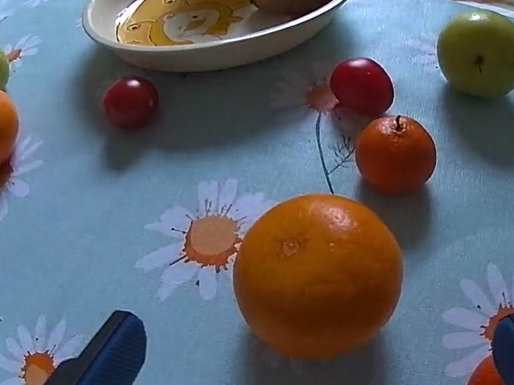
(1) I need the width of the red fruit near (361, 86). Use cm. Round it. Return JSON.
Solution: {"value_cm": 4}
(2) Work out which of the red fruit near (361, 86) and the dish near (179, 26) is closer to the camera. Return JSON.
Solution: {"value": "red fruit"}
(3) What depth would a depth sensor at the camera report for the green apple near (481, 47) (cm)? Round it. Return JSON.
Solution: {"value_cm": 20}
